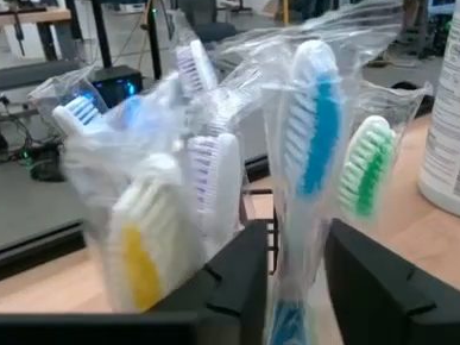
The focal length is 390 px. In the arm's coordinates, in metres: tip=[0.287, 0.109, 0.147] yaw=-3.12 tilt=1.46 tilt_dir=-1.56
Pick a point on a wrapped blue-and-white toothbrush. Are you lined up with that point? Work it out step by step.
Wrapped blue-and-white toothbrush: at (313, 125)
Spot straight below the gripper: (293, 231)
Gap right in the picture ≈ 0.004 m
Gap up in the picture ≈ 0.008 m
Picture right, in the arm's axes = (cos(yaw), sin(yaw)) = (cos(-3.12), sin(-3.12)) = (-1.000, -0.022)
Picture up, in the arm's axes = (-sin(yaw), cos(yaw)) = (0.022, -1.000)
Move = gap right × picture right + gap up × picture up = 0.004 × (-1.000, -0.022) + 0.008 × (0.022, -1.000) = (-0.004, -0.008) m
Goal = tip + move = (0.287, 0.109) + (-0.004, -0.008) = (0.283, 0.101) m
Distance to move = √((-0.004)² + (-0.008)²) = 0.009 m
Lined up (within 0.02 m)? 0.009 < 0.02, so yes
